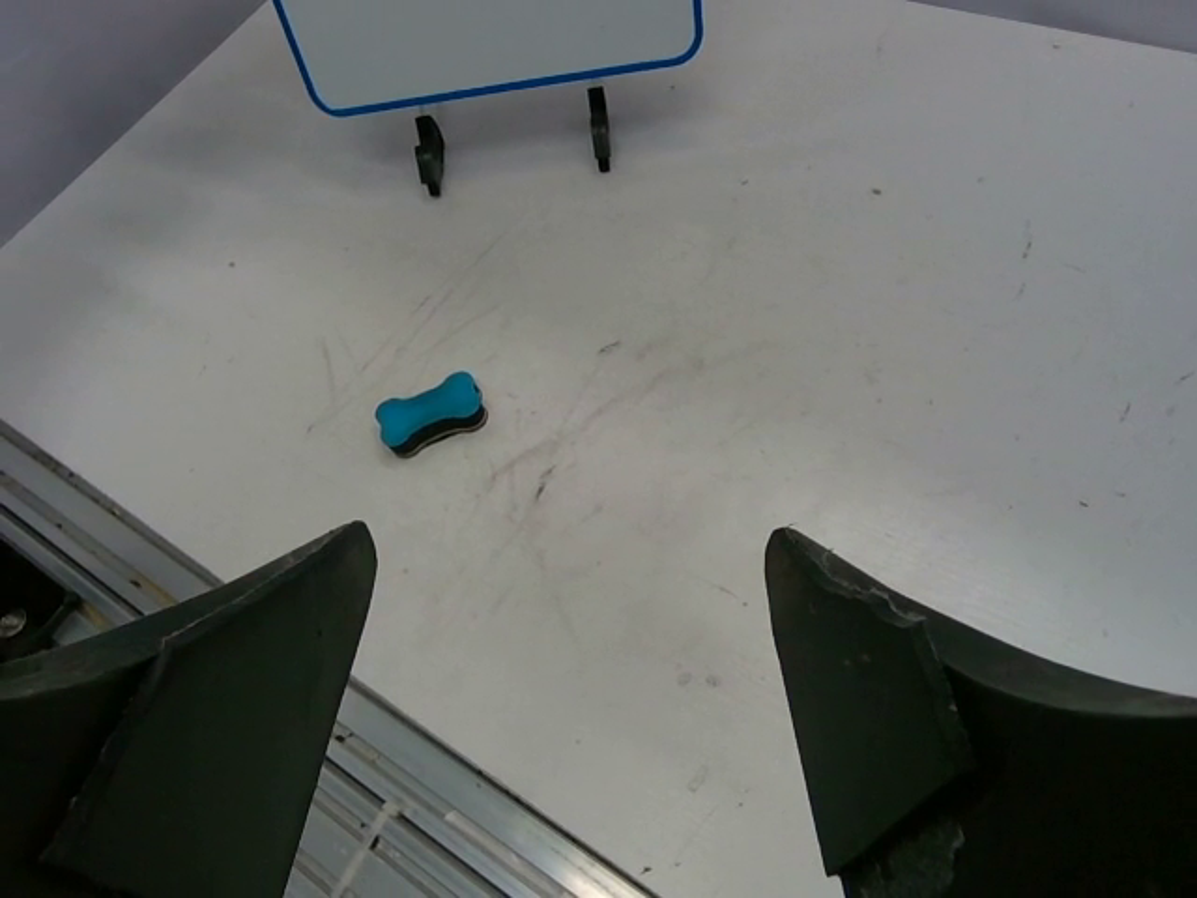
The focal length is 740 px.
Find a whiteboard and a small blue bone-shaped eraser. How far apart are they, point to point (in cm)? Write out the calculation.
Whiteboard: at (367, 55), depth ≈ 53.8 cm
Small blue bone-shaped eraser: at (418, 421), depth ≈ 49.5 cm
Offset in the image plane ≈ 27.9 cm
Depth offset = 53.8 - 49.5 = 4.3 cm
Straight-line distance = sqrt(offset in the image plane^2 + depth offset^2) = sqrt(27.9^2 + 4.3^2) = 28.2 cm
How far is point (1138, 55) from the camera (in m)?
0.559
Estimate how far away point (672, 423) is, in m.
0.485
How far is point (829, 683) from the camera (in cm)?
11.3
